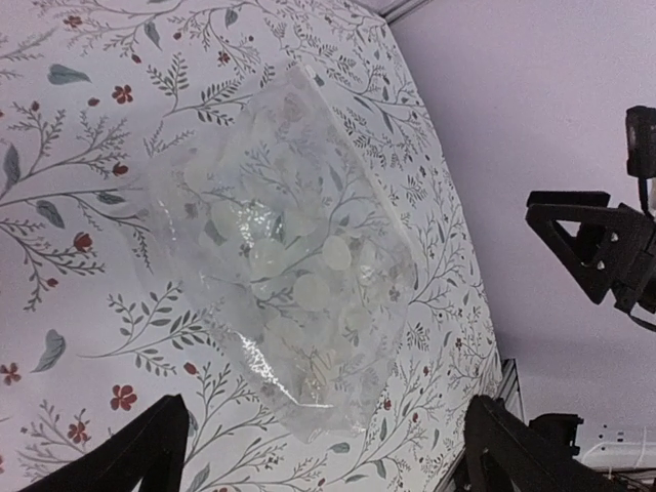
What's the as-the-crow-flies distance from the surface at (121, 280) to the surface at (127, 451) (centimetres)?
14.7 centimetres
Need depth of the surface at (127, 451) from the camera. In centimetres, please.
6.1 centimetres
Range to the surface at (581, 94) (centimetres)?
42.6 centimetres
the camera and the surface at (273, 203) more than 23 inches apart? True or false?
false
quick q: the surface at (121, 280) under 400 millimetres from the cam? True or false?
true
